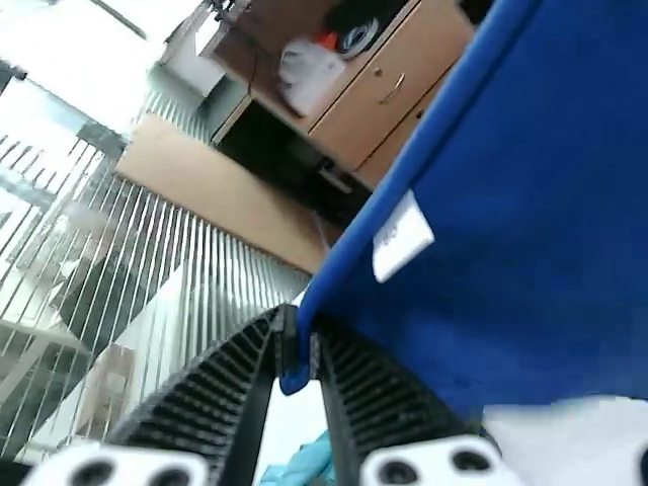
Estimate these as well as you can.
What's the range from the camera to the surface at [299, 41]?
About 154.6 cm
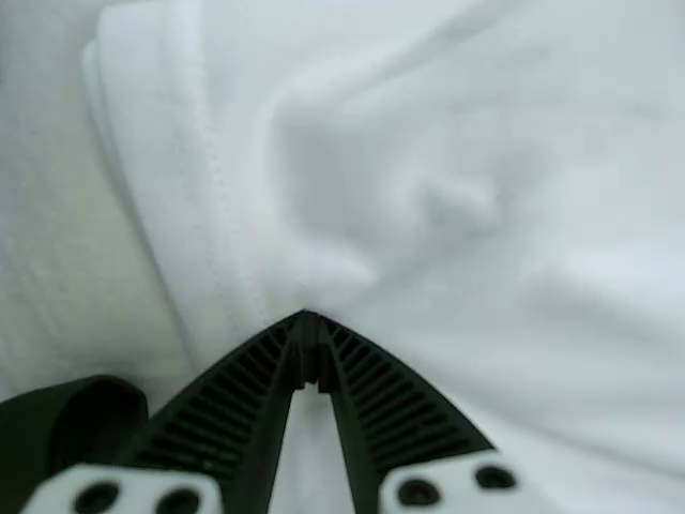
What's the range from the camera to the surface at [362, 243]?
About 11.8 cm
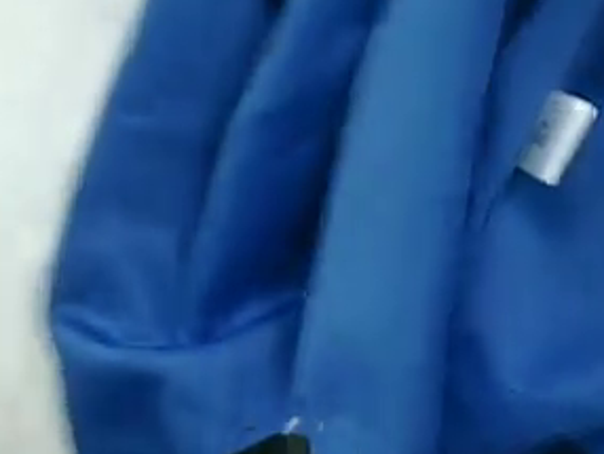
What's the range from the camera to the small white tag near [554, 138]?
About 17.3 cm
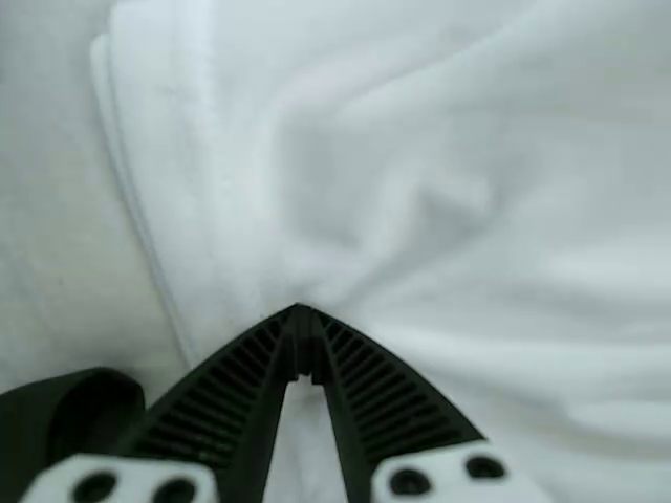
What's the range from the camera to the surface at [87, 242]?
About 11.1 cm
